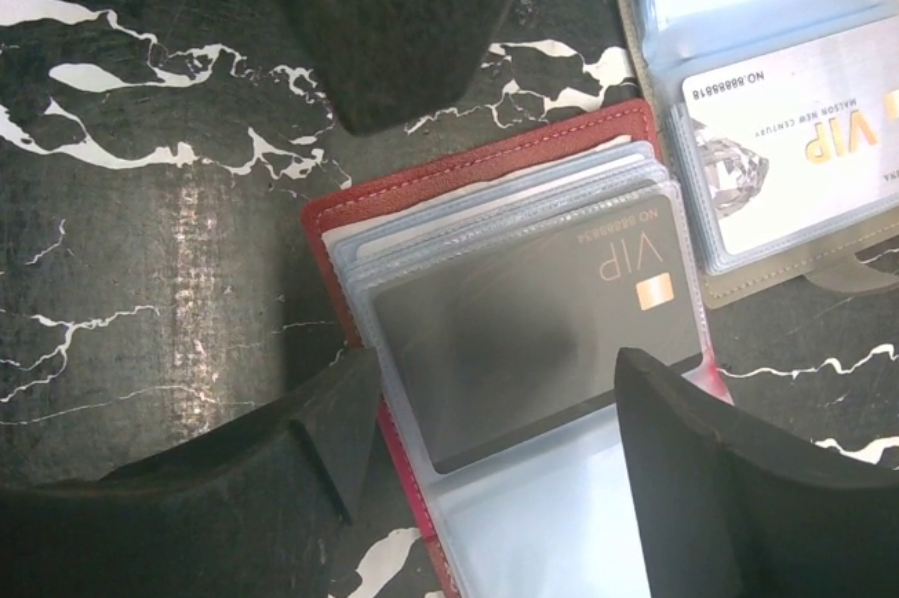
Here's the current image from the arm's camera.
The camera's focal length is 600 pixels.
Vertical direction in the photo, the red card holder located at (388,194) to the dark grey VIP card located at (509,324): down.
Horizontal side of the fingertips where the red card holder located at (388,194) appears: left
The horizontal direction the dark grey VIP card located at (509,324) must move in the image to reach the silver-white VIP card located at (818,121) is right.
Vertical direction in the photo, the dark grey VIP card located at (509,324) to the silver-white VIP card located at (818,121): up.
